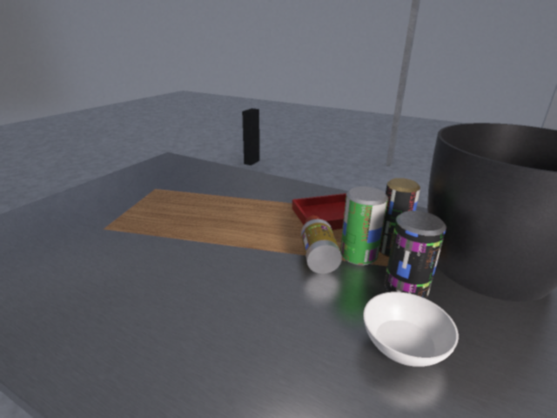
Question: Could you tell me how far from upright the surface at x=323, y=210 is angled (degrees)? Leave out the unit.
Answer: 90

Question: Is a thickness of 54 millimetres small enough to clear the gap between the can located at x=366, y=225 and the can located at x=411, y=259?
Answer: No.

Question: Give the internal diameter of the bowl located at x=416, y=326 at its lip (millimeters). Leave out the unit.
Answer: 106

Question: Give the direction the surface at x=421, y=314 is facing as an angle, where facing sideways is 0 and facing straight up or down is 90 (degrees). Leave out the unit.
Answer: 33

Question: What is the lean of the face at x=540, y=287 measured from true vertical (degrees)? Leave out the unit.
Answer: 16

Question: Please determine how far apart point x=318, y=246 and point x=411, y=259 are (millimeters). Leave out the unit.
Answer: 138

